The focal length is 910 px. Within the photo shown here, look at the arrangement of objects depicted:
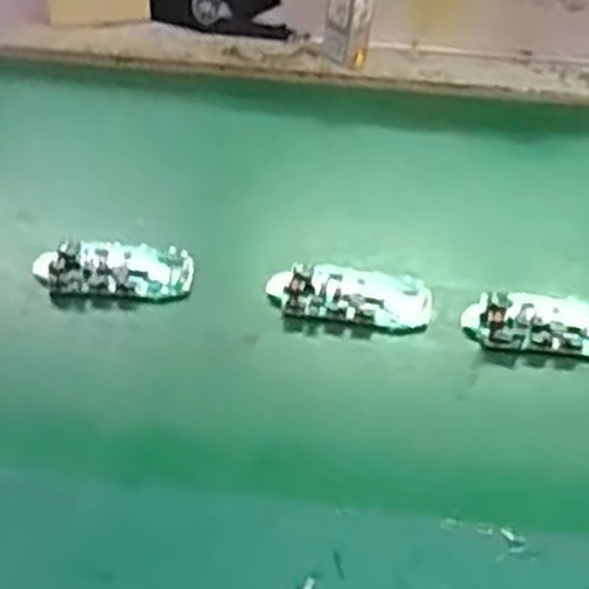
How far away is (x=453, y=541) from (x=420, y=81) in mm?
422

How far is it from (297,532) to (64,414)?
143mm

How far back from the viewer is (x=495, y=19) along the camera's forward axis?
76.5cm

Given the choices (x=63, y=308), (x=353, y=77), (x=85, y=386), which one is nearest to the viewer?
(x=85, y=386)

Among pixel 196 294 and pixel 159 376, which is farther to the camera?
pixel 196 294

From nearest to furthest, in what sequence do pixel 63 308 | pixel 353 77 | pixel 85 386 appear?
pixel 85 386 < pixel 63 308 < pixel 353 77

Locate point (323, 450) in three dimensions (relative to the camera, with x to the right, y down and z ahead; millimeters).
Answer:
(15, 83, 482)

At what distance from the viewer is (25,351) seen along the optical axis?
527 millimetres

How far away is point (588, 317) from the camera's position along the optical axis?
56.8 centimetres

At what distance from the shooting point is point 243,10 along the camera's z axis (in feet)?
2.696

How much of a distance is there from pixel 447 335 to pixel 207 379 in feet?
0.507

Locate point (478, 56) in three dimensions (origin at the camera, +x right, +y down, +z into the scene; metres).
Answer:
(0.152, -0.196, 0.782)

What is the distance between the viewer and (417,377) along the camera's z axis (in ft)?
1.733

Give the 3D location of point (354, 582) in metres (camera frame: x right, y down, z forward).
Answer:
(0.029, 0.138, 0.430)

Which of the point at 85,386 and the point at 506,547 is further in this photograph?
the point at 85,386

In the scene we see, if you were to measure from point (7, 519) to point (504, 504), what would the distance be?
25.1cm

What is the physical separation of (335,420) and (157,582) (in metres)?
0.131

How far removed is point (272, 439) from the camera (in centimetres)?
48.7

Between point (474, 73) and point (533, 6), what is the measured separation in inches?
2.66

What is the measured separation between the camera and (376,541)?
0.445m

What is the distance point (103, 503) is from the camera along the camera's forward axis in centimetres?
45.4

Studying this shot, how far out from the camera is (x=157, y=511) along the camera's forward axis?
0.456m

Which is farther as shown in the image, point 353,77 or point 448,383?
point 353,77
